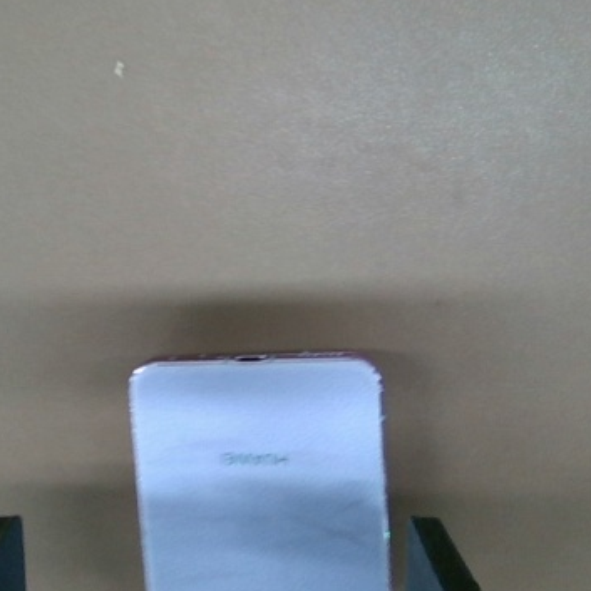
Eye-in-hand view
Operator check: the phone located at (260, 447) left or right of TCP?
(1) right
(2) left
1
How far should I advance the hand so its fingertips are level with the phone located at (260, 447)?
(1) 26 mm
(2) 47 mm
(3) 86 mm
1
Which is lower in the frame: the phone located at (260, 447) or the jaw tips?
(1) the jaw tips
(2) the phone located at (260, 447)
1
